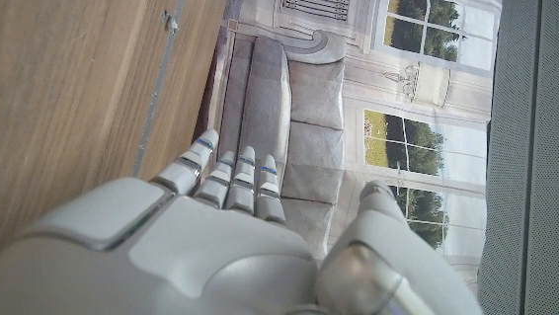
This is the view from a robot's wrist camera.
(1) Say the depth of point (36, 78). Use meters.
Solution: 0.117
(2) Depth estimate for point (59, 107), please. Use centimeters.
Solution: 13.6
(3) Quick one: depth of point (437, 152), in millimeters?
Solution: 644
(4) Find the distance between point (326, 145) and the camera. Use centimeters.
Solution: 56.5
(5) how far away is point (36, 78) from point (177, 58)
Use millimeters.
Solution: 226
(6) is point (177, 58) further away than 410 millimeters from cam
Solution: no
